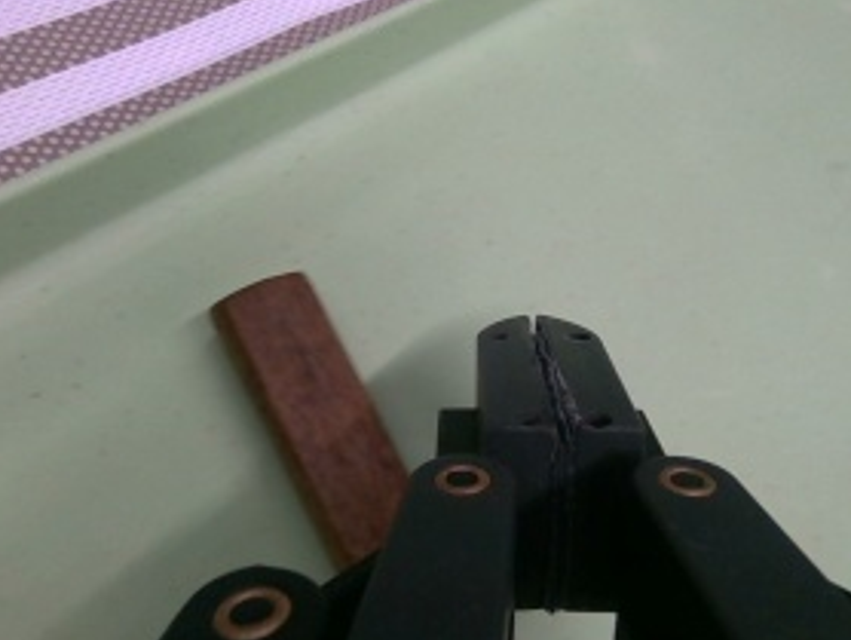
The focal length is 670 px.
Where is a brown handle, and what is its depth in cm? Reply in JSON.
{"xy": [313, 414], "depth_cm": 10.5}
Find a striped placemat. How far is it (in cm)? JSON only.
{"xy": [56, 56], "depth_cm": 12.5}
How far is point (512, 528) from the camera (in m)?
0.06
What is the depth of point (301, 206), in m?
0.12
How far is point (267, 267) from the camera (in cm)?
11.7
